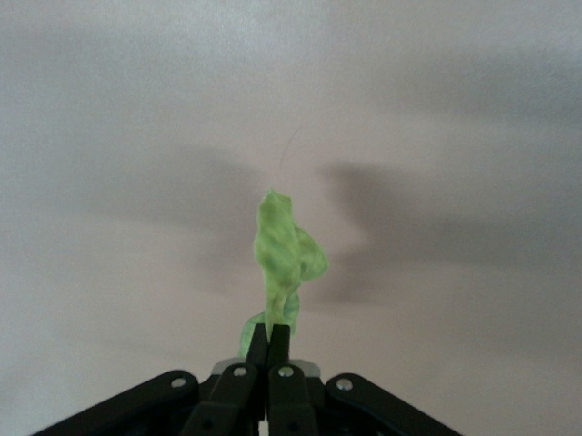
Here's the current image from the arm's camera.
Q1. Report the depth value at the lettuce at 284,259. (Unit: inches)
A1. 8.0 inches

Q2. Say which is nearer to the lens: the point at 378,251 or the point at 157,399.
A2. the point at 157,399

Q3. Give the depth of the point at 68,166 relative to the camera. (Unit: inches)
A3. 11.8 inches

